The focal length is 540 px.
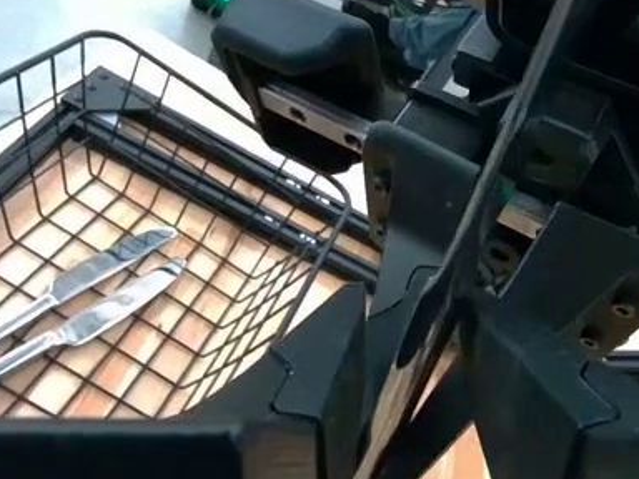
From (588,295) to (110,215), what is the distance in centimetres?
41.1

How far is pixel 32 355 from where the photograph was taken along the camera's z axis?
14.25 inches

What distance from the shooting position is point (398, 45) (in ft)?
6.769

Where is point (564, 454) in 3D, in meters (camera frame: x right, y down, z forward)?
(0.029, 0.025, 0.062)

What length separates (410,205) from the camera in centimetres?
12.8

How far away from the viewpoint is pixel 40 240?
416 millimetres

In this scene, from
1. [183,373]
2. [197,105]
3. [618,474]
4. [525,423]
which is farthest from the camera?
[197,105]

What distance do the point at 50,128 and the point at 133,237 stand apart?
111mm

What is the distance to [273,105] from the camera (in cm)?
16.8

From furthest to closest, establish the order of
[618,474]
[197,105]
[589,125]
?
[197,105]
[589,125]
[618,474]

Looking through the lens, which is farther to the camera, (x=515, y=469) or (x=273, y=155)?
(x=273, y=155)

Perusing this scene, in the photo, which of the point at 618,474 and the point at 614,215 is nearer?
the point at 618,474

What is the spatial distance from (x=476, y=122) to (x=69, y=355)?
13.32 inches

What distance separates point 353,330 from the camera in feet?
0.280

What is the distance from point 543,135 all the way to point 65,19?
6.599 ft

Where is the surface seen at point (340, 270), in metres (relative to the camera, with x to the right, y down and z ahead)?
(0.021, 0.029, 0.522)

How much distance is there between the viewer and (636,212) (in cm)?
12.4

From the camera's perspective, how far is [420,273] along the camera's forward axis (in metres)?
0.125

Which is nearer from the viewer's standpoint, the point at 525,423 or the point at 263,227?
the point at 525,423

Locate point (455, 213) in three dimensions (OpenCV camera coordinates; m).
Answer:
(0.032, -0.006, 0.124)

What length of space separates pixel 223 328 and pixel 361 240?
0.175m

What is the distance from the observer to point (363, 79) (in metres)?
0.154
